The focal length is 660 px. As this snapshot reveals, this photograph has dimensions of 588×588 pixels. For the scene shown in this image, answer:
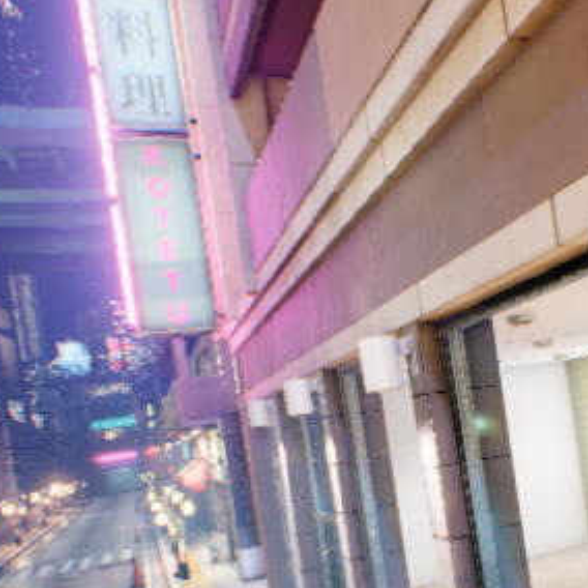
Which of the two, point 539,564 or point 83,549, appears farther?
point 83,549

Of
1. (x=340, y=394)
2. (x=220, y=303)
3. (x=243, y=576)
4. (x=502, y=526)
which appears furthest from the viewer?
(x=243, y=576)

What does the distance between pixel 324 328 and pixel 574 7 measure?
15.7 feet

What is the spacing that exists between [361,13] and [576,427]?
478 inches

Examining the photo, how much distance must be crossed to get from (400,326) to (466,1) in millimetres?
2402

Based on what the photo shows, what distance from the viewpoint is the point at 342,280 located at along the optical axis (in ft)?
22.0

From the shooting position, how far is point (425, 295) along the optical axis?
15.8ft

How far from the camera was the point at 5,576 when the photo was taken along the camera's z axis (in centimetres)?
2747

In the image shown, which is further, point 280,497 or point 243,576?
point 243,576

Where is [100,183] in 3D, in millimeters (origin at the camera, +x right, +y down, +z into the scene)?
(-13041, -7167, 53646)

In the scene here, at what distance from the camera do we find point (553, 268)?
3.62 meters

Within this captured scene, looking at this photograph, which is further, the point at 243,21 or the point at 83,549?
the point at 83,549

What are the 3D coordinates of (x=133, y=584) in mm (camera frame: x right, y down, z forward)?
(-4822, 8885, 20213)

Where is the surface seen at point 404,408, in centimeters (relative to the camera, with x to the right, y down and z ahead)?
(237, 246, 1387)

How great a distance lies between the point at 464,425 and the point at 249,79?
22.9ft

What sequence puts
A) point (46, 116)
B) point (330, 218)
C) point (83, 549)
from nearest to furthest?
point (330, 218)
point (83, 549)
point (46, 116)

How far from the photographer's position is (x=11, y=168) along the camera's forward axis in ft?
174

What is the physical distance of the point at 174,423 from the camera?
2053cm

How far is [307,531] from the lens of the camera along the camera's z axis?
10098 mm

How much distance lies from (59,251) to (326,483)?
6427cm

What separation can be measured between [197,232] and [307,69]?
21.9ft

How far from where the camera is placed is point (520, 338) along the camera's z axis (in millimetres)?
8709

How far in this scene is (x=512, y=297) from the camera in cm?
405
